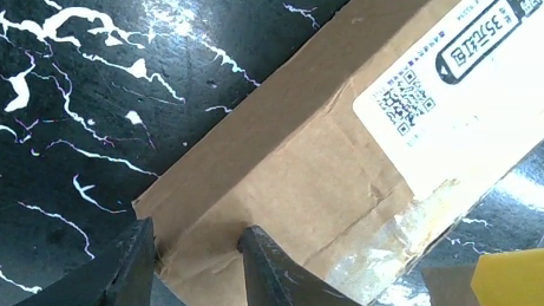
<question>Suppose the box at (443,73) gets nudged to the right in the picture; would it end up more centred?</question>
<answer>No</answer>
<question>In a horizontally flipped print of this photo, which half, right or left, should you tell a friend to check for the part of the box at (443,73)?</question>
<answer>Left</answer>
